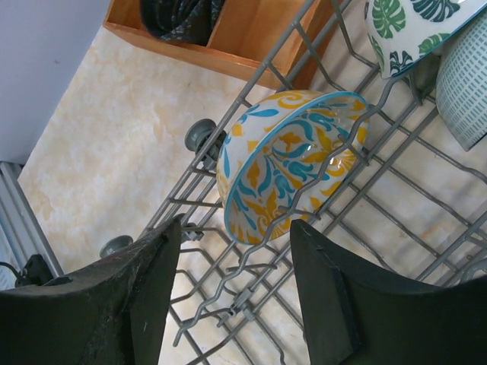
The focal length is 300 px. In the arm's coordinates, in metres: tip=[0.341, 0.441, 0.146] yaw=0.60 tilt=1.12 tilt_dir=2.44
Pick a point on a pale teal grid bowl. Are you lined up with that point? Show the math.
Pale teal grid bowl: at (462, 76)
Going straight down, the gripper lands at: (305, 232)
Error right in the image: about 0.106 m
Error up in the image: about 0.072 m
Image right, in the arm's axes = (cos(yaw), sin(yaw)) = (cos(0.60), sin(0.60)) = (0.825, 0.565)
Image up, in the arm's axes = (-sin(yaw), cos(yaw)) = (-0.565, 0.825)
Move = error right * image right + error up * image up = 0.106 * (0.825, 0.565) + 0.072 * (-0.565, 0.825) = (0.047, 0.119) m
Target = tip + move = (0.341, 0.441) + (0.047, 0.119) = (0.388, 0.560) m
Length of the move = sqrt(0.047^2 + 0.119^2) = 0.128 m
Lined up (within 0.02 m)? 0.128 >= 0.02, so no
